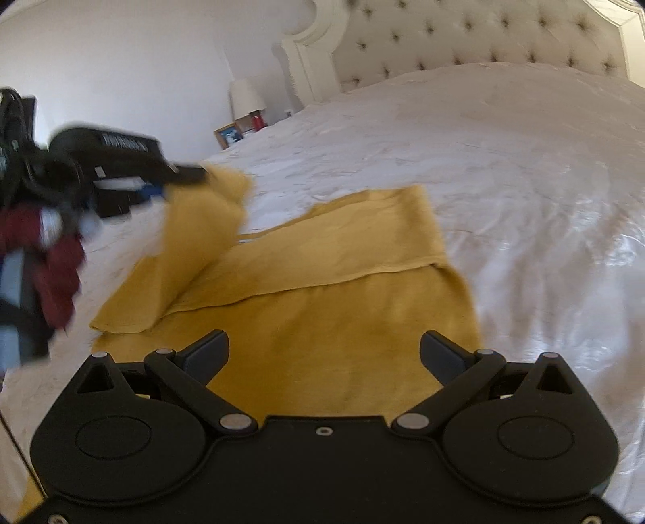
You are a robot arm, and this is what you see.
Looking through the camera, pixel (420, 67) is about 89.9 centimetres away.
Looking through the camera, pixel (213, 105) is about 140.7 centimetres away.
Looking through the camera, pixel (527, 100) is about 50.0 centimetres away.
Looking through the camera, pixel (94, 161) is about 12.5 centimetres away.
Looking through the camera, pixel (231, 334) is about 21.9 centimetres away.
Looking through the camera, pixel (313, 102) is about 126.8 centimetres away.
